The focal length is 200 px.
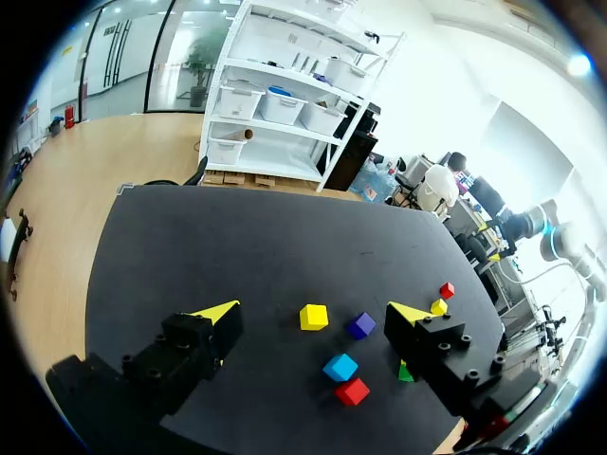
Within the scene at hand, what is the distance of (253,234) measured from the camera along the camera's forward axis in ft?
1.139

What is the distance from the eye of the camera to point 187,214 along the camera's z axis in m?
0.309

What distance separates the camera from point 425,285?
1.487ft

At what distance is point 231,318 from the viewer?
0.090 metres

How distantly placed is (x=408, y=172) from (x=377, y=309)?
302.9cm

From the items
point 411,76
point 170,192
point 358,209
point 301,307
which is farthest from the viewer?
point 411,76

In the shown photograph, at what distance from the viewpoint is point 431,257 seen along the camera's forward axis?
56.2cm

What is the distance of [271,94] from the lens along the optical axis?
1.099 metres

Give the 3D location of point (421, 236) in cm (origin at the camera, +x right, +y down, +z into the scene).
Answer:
(37.9, 1.6, 62.5)

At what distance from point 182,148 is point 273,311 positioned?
7.040ft

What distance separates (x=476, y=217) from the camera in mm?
1833

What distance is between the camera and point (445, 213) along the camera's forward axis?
6.635 ft

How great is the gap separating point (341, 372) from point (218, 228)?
0.297 m

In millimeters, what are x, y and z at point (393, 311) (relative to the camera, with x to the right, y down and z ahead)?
(43, 43, 95)

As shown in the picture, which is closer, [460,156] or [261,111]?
[261,111]

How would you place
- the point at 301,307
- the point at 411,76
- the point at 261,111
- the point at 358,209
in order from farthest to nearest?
the point at 411,76 > the point at 261,111 > the point at 358,209 > the point at 301,307

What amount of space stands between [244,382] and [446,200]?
229.2 cm

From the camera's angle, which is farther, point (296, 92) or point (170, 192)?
point (296, 92)

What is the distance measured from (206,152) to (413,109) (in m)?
2.462

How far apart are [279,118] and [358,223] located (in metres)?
1.157

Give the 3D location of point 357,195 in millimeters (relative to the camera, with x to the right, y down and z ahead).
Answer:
(512, -419, 2253)

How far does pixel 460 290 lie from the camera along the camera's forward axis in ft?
1.688
